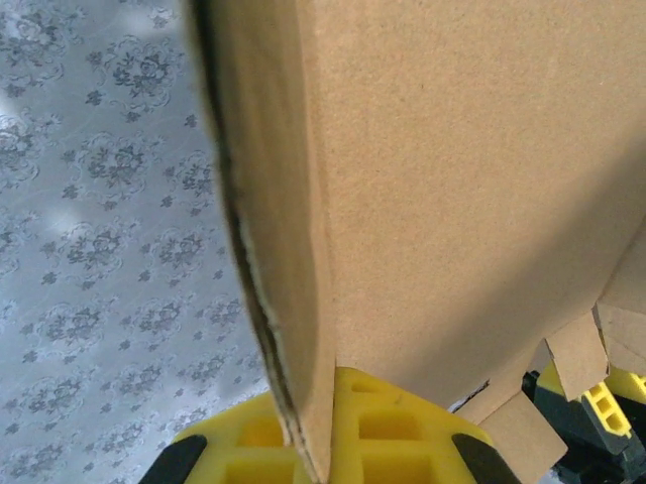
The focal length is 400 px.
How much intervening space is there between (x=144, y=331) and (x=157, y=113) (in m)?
0.245

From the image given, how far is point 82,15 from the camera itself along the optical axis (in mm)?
313

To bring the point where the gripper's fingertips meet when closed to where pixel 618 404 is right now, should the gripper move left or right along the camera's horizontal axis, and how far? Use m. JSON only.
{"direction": "right", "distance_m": 0.201}

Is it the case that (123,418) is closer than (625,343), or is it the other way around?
(625,343)

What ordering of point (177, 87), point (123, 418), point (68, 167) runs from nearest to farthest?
1. point (68, 167)
2. point (177, 87)
3. point (123, 418)

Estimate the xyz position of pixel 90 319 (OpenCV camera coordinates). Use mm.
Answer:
(-246, 81, 412)

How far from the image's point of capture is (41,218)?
35.0 centimetres

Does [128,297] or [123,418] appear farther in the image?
[123,418]

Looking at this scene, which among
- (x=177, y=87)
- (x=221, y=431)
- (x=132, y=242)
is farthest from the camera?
(x=132, y=242)

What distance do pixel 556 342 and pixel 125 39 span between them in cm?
41.2

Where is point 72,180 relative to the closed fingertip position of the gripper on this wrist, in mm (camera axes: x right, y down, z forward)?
(-229, -91, 260)

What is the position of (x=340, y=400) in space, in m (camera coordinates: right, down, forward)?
(0.003, 0.031, 0.076)

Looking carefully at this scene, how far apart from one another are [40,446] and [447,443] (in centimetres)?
53.6

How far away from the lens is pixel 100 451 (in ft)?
1.576

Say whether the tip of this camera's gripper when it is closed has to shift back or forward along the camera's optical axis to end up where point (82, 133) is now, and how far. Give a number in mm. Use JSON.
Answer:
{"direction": "forward", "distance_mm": 250}

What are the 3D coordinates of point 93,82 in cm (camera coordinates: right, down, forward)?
(-19.8, -13.8, 33.4)

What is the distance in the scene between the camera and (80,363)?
1.387ft

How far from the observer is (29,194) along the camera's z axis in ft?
1.109

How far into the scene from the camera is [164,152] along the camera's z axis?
392mm

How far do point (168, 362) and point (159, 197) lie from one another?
0.216m

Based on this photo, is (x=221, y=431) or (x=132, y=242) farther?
(x=132, y=242)

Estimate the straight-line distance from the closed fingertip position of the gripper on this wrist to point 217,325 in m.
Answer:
0.451

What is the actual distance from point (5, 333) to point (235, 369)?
280mm

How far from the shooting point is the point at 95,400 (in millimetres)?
451

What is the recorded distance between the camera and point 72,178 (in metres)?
0.353

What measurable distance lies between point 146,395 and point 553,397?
0.448 m

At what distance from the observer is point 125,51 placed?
0.340 meters
